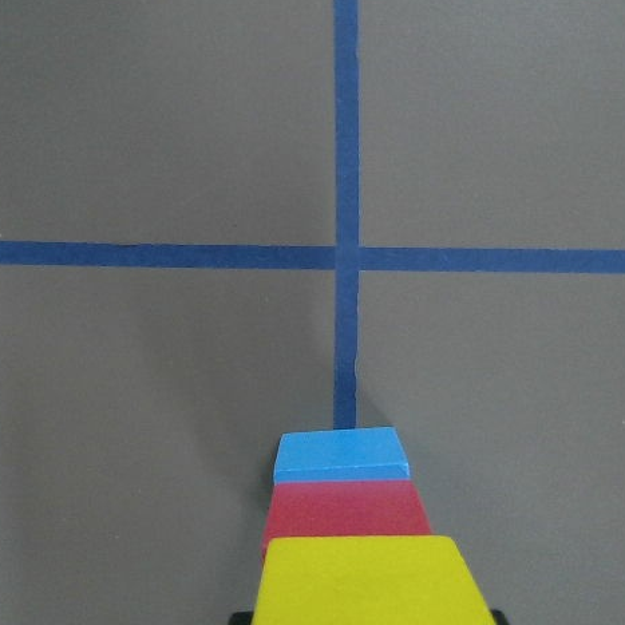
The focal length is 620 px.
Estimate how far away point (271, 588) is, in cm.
14.3
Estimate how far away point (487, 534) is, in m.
0.271
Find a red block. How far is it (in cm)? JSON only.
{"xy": [368, 507], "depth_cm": 19.7}
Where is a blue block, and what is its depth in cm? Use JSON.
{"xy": [347, 454], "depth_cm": 23.4}
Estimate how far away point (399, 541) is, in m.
0.159
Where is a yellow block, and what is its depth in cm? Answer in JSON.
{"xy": [353, 578], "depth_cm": 14.5}
